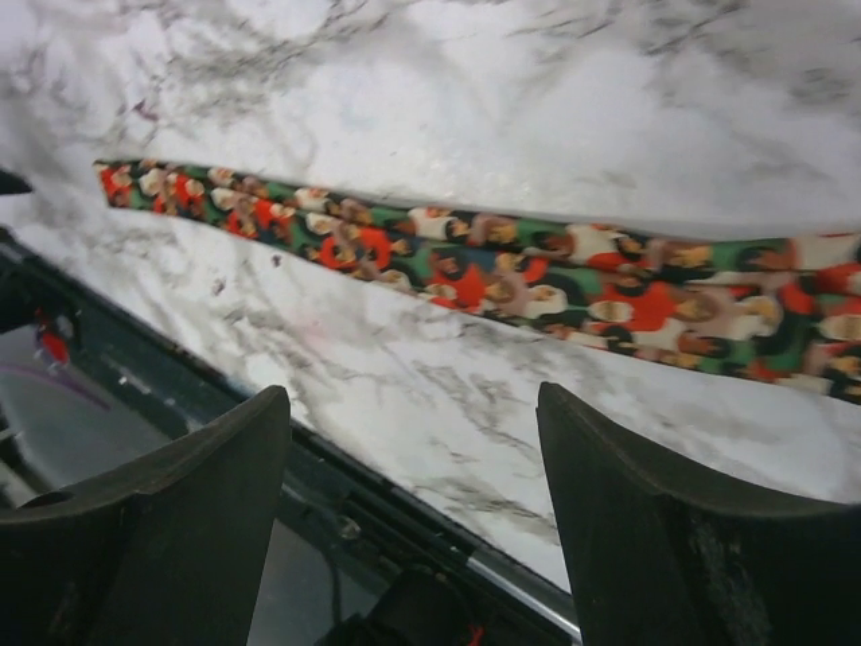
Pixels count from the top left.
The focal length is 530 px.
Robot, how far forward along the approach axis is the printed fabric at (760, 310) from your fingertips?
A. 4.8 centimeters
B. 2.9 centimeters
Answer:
A.
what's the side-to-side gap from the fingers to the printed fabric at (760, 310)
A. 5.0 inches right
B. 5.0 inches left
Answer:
A.
